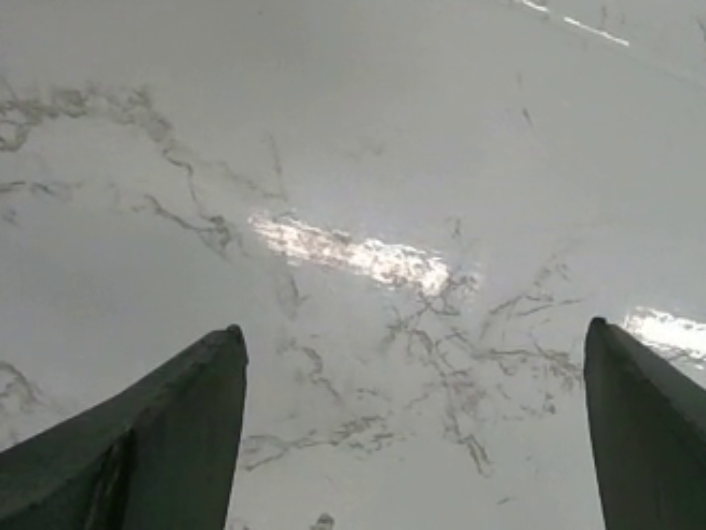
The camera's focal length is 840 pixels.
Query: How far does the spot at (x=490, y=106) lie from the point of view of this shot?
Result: about 23 centimeters
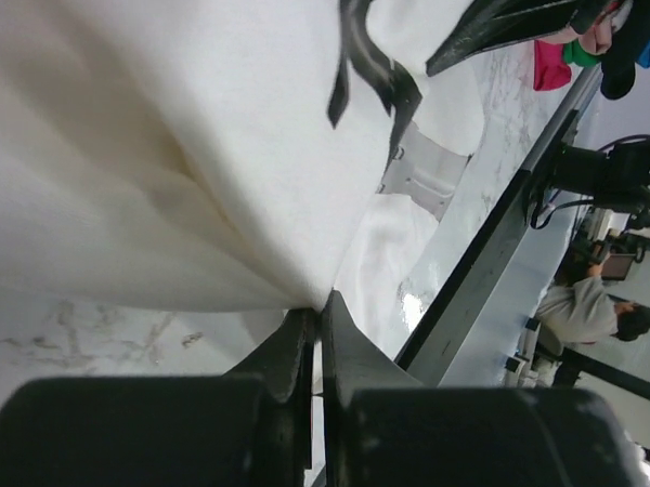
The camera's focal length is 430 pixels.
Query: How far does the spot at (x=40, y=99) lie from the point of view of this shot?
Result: about 11 centimeters
